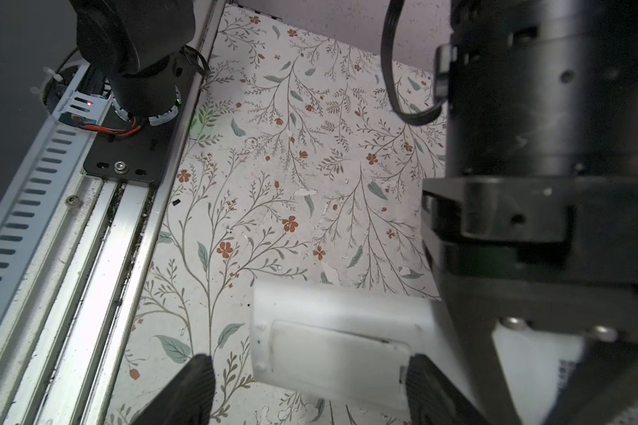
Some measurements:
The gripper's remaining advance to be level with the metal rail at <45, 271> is 130 mm.
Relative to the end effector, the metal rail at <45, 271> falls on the left.
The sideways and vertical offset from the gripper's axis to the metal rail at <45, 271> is 224 mm left and 62 mm down.
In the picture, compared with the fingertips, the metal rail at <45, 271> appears higher.
